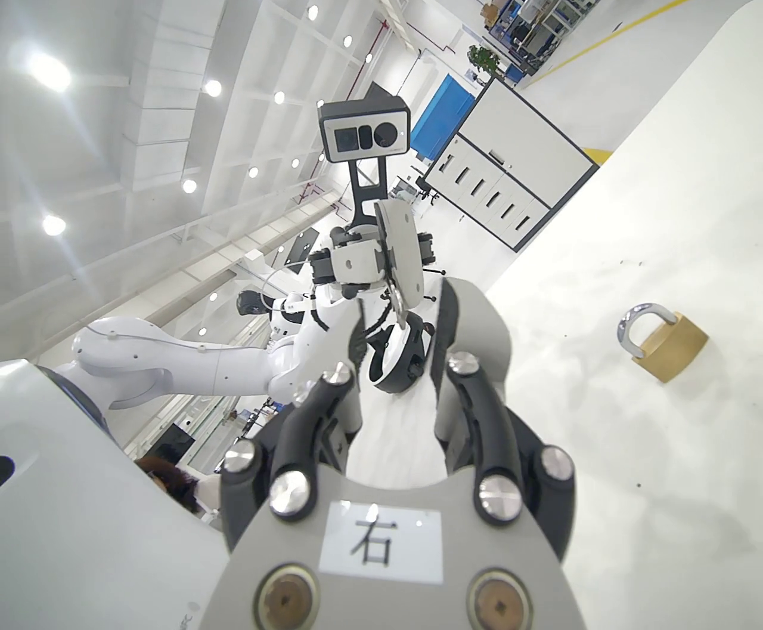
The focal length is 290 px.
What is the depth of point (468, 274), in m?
2.713
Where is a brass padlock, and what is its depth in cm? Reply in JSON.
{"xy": [676, 342], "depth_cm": 18.7}
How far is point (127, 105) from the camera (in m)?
3.182
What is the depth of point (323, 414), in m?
0.086
